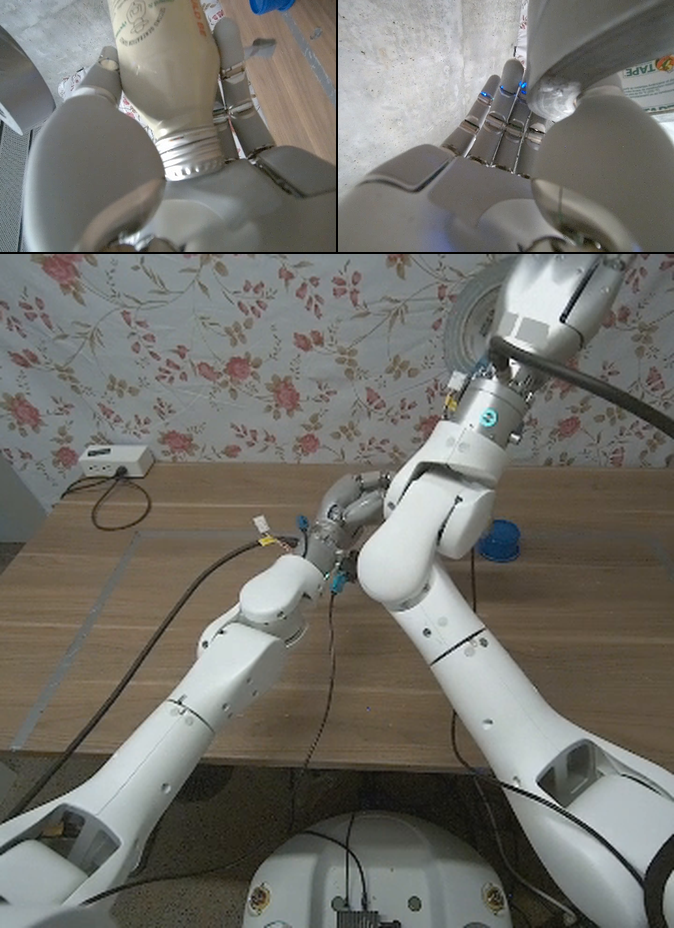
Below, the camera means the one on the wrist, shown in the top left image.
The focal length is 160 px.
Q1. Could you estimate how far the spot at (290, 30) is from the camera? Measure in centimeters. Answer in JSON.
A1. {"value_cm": 29.5}

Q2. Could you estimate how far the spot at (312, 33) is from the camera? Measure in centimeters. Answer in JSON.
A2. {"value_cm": 25.0}

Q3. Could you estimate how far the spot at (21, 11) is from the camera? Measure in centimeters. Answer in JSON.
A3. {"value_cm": 69.3}

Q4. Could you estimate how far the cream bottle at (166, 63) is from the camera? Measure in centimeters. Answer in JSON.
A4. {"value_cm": 7.6}

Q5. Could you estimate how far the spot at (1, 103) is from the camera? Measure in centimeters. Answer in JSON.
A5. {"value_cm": 17.0}

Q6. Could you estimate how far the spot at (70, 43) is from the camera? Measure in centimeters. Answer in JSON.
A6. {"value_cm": 87.2}

